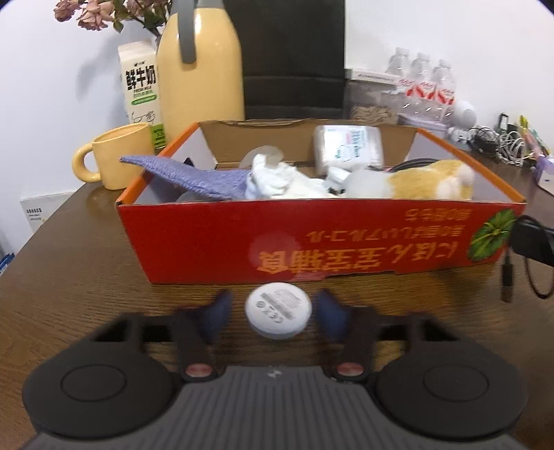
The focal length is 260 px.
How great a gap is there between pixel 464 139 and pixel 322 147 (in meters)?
0.536

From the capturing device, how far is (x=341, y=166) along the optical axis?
0.991 ft

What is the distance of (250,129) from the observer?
328 millimetres

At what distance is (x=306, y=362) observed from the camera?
133mm

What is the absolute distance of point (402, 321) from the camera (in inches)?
3.35

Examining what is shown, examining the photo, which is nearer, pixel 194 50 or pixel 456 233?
pixel 456 233

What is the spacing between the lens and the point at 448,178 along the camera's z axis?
0.171m

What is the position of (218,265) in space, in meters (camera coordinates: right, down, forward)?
(-0.037, 0.022, 0.167)

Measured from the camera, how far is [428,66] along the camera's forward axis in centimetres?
46.5

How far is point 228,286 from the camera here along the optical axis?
181mm

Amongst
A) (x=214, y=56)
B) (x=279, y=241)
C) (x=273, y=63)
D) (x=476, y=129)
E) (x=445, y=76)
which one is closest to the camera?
(x=279, y=241)

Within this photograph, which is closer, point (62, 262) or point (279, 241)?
point (279, 241)

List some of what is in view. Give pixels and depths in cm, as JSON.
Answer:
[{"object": "red box", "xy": [312, 239], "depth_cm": 15.6}]

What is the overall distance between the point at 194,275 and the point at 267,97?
0.409 meters

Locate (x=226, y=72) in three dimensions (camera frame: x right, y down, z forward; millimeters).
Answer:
(-72, -235, 326)

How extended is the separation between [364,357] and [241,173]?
16.2cm

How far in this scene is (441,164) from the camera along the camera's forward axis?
0.185m

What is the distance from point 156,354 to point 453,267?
9.35 inches
